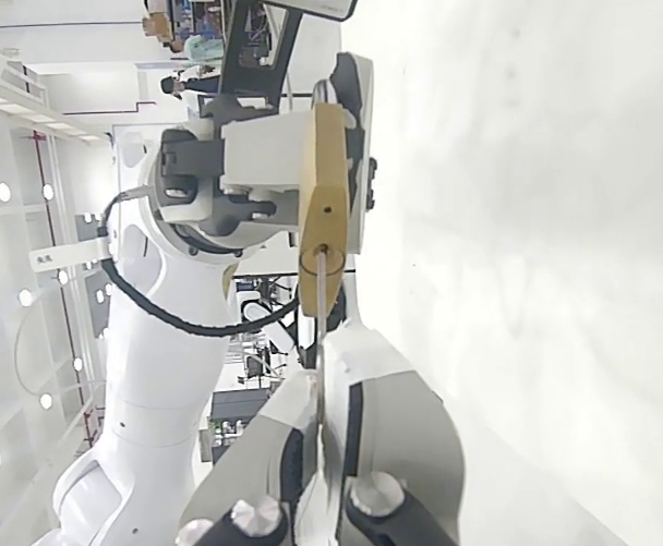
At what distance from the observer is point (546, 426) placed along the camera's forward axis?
0.887ft

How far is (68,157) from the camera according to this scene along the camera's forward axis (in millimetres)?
6059

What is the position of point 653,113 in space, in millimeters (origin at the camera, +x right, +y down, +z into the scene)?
(113, -55, 197)

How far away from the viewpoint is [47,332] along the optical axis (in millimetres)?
5844

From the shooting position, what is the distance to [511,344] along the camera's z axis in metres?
0.30

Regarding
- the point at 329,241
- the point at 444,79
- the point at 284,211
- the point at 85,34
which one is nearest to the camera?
the point at 329,241

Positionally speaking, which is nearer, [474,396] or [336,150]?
[336,150]

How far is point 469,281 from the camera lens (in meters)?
0.34

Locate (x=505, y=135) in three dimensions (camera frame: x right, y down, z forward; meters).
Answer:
(0.093, -0.071, 0.293)

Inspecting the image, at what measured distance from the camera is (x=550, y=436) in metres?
0.27

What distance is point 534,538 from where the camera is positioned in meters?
1.51

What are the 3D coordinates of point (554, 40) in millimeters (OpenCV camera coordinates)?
(98, -101, 250)

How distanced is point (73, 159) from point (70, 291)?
1532mm

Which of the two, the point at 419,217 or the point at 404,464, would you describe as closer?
the point at 404,464

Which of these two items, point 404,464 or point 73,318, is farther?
point 73,318

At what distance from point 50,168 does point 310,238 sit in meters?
6.83

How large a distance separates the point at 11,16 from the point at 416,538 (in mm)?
5417

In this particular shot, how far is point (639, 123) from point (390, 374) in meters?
0.16

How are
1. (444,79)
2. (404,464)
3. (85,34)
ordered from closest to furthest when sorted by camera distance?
(404,464), (444,79), (85,34)

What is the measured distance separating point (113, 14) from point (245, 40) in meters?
5.12

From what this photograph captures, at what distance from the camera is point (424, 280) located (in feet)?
1.39

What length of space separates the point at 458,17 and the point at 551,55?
4.05 inches

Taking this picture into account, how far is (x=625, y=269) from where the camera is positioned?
0.21 meters
